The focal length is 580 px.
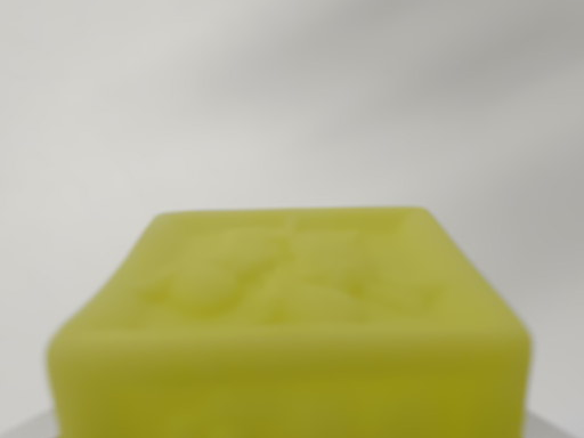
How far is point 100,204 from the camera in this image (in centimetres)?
37.3

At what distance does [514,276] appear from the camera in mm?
375

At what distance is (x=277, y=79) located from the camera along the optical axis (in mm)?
346

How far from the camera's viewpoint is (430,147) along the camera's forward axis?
35.5cm

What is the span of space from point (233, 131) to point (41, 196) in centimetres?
13.0

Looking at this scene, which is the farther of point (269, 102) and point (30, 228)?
point (30, 228)

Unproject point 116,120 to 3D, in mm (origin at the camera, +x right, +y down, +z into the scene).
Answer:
(-107, -60, 356)

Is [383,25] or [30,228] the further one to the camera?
[30,228]

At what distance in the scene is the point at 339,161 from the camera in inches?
14.16

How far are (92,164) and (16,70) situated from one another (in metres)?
0.069

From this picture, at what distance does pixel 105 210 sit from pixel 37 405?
6.15 inches

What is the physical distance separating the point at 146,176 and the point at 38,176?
0.068 meters

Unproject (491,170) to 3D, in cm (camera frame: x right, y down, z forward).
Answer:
(12.3, -3.0, 35.7)

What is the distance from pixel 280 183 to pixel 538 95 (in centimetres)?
16.4

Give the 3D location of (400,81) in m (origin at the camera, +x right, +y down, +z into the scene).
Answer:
(0.065, -0.082, 0.345)

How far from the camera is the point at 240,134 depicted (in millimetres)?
356

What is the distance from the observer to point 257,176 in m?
0.364

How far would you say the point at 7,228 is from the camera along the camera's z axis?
38.0 centimetres

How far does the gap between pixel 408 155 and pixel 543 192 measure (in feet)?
0.285

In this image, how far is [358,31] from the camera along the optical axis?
0.337m
